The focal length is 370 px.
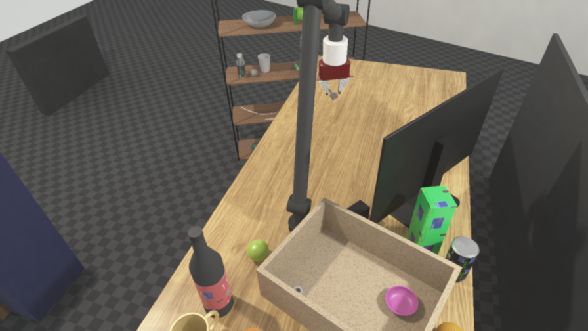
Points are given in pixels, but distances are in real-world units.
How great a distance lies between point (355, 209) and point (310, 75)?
1.476ft

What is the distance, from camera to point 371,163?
1359mm

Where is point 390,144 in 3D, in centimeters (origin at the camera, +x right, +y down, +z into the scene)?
(22.4, -4.8, 84.5)

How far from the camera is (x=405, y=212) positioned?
3.812 feet

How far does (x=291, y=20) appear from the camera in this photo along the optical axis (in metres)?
2.02

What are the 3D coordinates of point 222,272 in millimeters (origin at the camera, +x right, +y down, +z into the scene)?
(-165, 246, 841)

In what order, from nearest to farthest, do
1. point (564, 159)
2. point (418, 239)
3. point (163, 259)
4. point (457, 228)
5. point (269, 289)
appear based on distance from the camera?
point (269, 289), point (418, 239), point (457, 228), point (564, 159), point (163, 259)

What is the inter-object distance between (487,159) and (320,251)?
178.3 cm

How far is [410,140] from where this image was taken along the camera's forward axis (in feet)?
2.95

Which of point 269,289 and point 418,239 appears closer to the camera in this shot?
point 269,289

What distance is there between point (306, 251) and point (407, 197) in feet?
1.11

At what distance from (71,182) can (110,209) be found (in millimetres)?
416

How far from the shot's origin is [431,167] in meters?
1.05

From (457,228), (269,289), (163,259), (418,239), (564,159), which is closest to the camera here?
(269,289)

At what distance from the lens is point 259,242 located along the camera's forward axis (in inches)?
40.76

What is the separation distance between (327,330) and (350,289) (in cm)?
16.8

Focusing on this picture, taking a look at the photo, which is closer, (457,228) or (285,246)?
(285,246)

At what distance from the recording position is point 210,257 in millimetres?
804

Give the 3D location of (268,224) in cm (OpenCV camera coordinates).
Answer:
(-8.2, 18.8, 115.3)

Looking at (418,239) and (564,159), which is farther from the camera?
(564,159)

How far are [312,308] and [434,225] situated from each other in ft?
1.26

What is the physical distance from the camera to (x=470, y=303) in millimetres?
939

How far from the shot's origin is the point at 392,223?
114.2 cm
